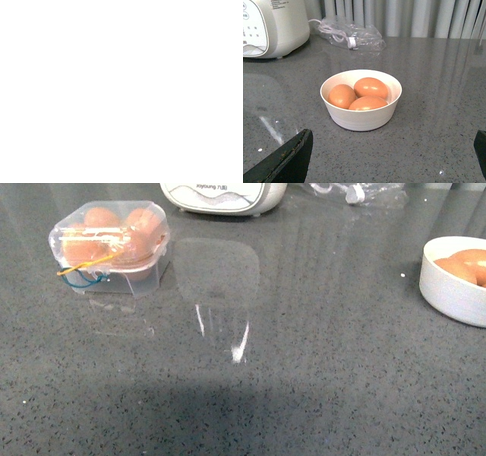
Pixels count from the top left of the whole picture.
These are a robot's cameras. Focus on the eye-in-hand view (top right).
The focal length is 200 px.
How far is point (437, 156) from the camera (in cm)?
24.3
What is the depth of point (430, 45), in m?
0.616
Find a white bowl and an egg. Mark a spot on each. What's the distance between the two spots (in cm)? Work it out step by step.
White bowl: at (361, 119), depth: about 25.4 cm
Egg: at (371, 87), depth: about 31.3 cm
Offset across the image: about 4.2 cm
Depth offset = 31.3 - 25.4 = 5.9 cm
Straight-line distance = sqrt(offset across the image^2 + depth offset^2) = sqrt(4.2^2 + 5.9^2) = 7.2 cm
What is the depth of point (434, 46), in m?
0.607
